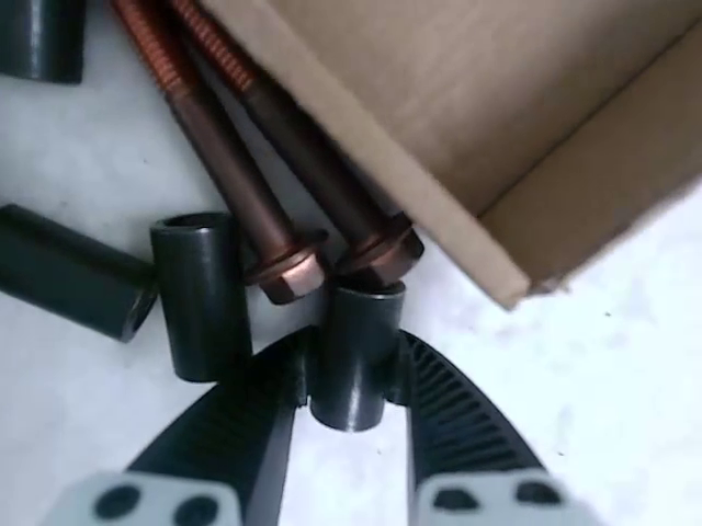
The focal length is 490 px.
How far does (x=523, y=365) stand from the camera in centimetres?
12.1

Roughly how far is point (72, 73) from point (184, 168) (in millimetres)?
25

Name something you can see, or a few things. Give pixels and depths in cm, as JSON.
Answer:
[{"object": "cardboard box", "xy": [614, 166], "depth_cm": 8.9}, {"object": "black sleeve", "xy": [353, 385], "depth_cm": 10.7}]

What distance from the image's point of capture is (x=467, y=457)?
0.272 ft

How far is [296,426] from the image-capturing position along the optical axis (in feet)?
0.405

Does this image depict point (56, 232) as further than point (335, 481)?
No

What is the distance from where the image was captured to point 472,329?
0.385 ft

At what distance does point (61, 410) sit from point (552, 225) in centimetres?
11.9

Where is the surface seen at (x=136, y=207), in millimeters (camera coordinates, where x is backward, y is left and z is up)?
(-106, 48, 12)

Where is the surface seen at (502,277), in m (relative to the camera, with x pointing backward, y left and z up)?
(-0.071, -0.020, -0.002)

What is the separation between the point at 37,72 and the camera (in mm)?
84

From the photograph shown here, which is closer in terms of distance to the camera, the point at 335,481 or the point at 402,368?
the point at 402,368

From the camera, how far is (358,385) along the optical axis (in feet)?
0.350

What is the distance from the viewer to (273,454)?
9.0 cm

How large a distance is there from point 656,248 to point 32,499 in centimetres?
16.6

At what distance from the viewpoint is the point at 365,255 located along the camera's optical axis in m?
0.096

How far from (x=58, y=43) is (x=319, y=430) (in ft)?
0.322

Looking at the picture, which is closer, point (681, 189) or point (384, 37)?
point (681, 189)
